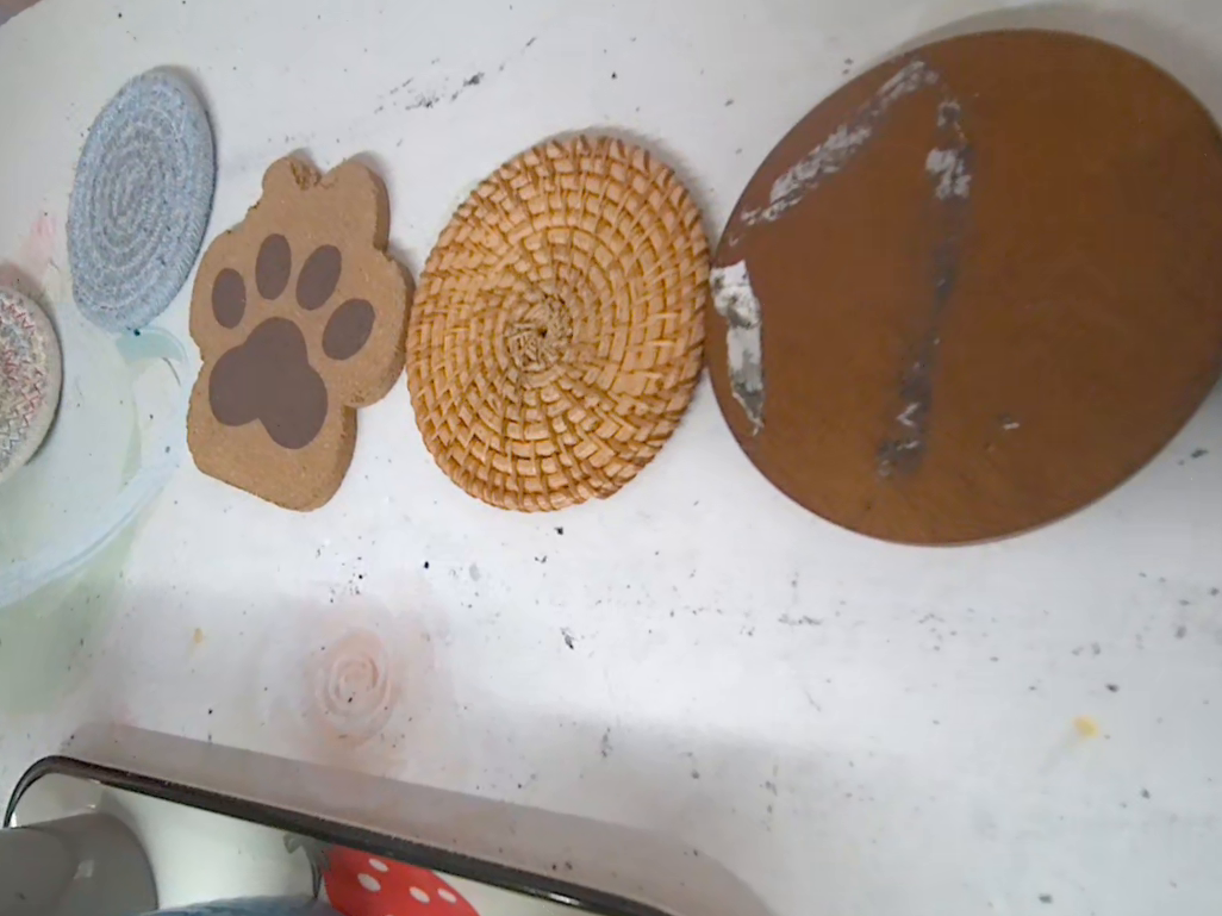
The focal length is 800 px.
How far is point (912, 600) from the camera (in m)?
0.192
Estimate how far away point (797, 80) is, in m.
0.215
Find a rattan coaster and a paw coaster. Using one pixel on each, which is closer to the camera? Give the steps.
Rattan coaster: pixel (555, 328), depth ≈ 24.4 cm
Paw coaster: pixel (300, 284), depth ≈ 30.1 cm
Depths: 24.4 < 30.1
Closer to the camera: rattan coaster
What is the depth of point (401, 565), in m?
0.275
